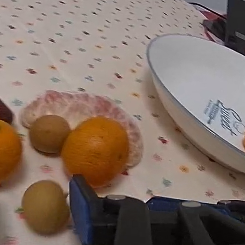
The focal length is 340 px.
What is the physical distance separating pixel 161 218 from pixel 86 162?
0.094 meters

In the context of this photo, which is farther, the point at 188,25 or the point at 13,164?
the point at 188,25

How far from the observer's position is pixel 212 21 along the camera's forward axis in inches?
23.90

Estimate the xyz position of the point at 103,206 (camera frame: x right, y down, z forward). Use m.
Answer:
(-0.006, 0.028, 0.115)

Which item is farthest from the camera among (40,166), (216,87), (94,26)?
(94,26)

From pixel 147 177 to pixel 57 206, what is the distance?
0.084 metres

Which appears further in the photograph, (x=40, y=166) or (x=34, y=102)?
(x=34, y=102)

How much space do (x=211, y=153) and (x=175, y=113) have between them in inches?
1.65

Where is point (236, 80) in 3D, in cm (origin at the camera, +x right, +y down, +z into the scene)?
(13.7, -4.7, 38.9)

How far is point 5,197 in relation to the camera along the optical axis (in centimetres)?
18.4

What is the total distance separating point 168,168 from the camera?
25.5 centimetres

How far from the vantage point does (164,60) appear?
336mm

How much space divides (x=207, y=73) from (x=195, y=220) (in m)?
0.307

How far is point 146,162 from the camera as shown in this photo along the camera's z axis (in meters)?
0.251

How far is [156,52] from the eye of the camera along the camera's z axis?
12.76 inches

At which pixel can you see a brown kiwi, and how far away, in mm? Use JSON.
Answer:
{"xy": [45, 207], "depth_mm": 170}

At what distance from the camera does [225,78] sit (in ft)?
1.267

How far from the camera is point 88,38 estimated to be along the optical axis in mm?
378
